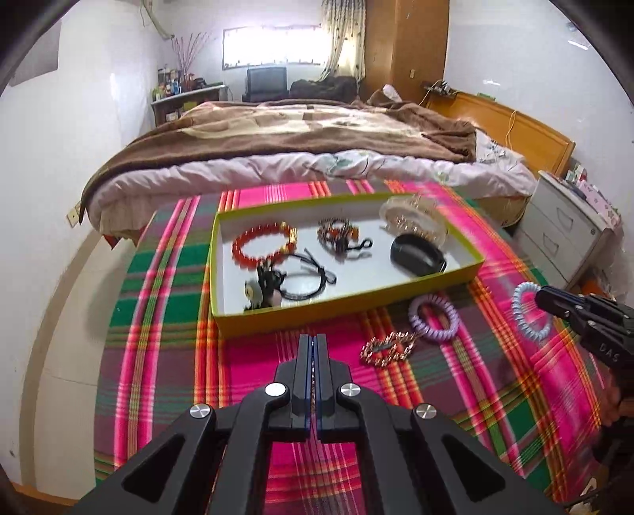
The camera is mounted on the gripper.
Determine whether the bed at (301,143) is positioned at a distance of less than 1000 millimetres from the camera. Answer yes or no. yes
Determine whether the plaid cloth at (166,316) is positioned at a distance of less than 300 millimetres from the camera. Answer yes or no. yes
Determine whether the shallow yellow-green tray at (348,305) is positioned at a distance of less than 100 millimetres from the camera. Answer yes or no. no
